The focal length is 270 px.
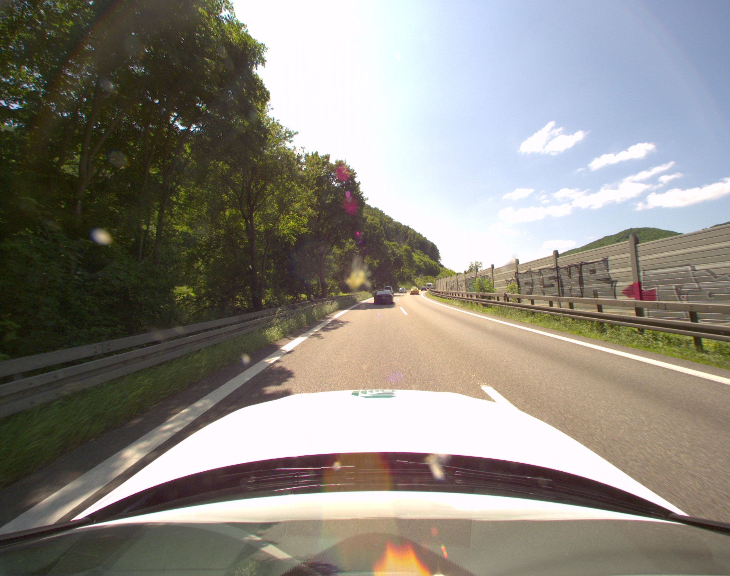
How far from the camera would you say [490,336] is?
857 cm

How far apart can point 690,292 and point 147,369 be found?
13.3 meters

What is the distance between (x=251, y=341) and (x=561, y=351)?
7.49 meters

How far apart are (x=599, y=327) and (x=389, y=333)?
6634 mm

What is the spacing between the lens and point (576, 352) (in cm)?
643

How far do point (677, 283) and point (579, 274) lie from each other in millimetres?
3873

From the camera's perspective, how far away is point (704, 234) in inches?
293

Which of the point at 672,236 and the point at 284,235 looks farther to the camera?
the point at 284,235

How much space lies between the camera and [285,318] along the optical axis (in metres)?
9.87

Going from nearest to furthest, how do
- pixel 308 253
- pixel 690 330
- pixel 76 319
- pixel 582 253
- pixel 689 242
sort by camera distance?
pixel 690 330, pixel 76 319, pixel 689 242, pixel 582 253, pixel 308 253

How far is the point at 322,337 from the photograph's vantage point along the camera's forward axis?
8815mm

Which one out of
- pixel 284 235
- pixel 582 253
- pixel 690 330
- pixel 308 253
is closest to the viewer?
pixel 690 330

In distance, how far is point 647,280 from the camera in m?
9.07

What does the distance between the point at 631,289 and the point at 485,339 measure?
6.21 m

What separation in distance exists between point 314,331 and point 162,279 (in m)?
5.37

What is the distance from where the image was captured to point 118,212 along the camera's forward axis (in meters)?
7.88

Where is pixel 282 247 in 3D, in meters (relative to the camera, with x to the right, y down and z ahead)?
(-8.24, -3.59, 25.56)

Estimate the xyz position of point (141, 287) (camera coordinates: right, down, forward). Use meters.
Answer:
(-7.21, 0.04, 8.62)

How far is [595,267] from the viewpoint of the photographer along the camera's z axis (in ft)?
36.7

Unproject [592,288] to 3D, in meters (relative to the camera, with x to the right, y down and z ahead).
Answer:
(9.27, 0.07, 11.38)

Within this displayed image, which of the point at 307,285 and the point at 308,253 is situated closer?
the point at 307,285

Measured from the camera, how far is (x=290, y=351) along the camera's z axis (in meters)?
6.66
